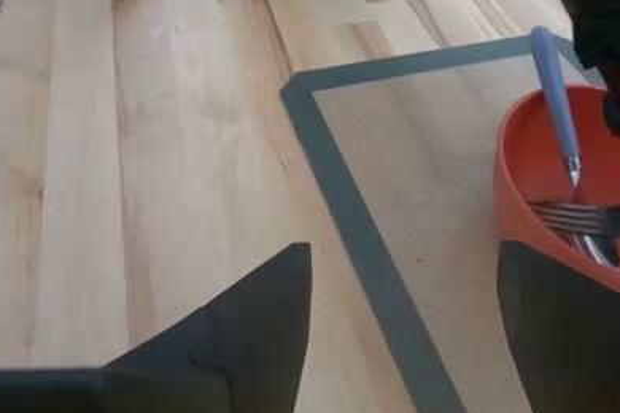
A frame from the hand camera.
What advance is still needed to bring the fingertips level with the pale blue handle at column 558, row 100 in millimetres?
214 millimeters

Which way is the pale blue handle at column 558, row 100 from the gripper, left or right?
right

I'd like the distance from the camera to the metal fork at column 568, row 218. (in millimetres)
294 millimeters

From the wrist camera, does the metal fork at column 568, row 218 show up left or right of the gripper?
right

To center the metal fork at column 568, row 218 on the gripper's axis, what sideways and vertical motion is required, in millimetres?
right: 107 millimeters, down: 70 millimeters

